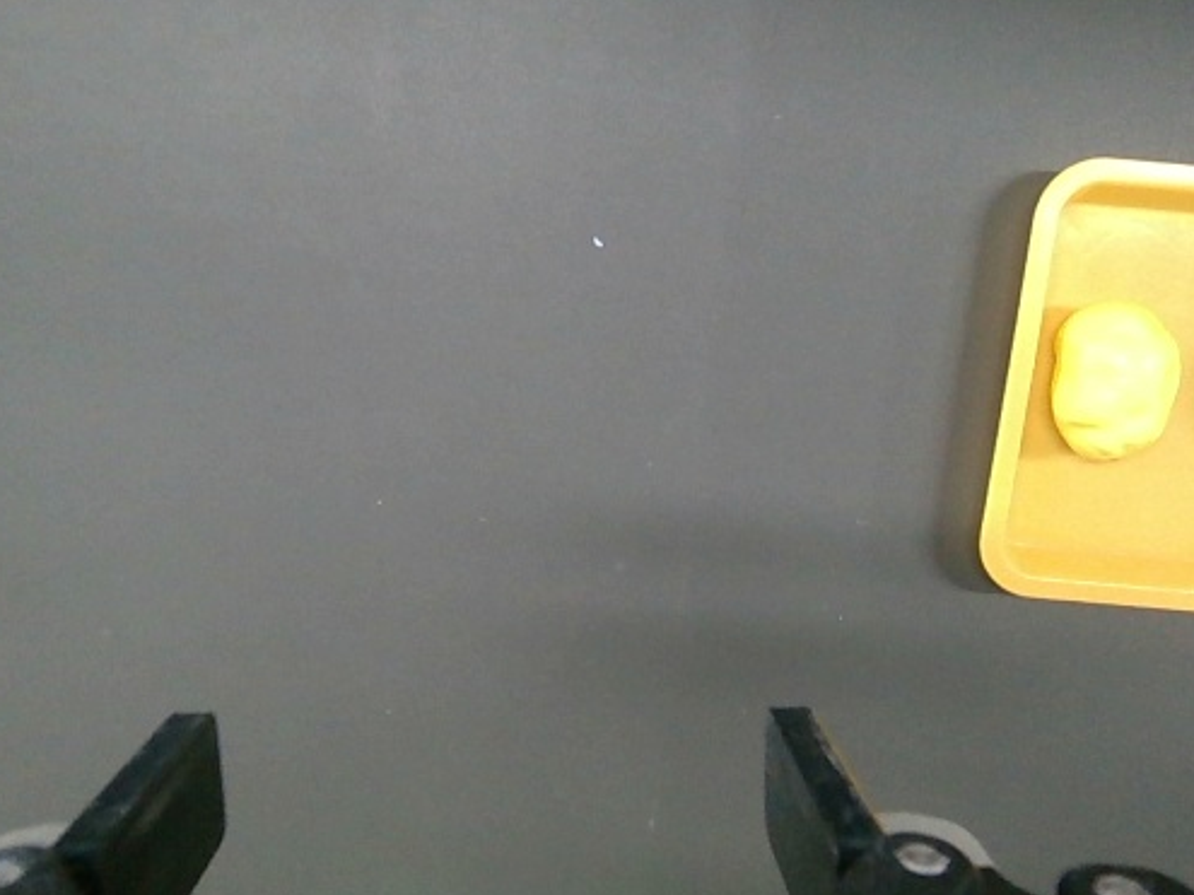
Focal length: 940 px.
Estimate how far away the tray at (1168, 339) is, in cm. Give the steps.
Physical size ≈ 26.4 cm
Edges: (1147, 604), (1183, 167)
Apparent size = √((1183 - 1147)² + (604 - 167)²) = 438 px
Distance = focal length × physical size / apparent size = 940 × 26.4 / 438 = 56.7 cm
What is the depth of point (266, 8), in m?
0.554
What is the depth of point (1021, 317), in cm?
54.5
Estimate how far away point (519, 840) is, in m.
0.647
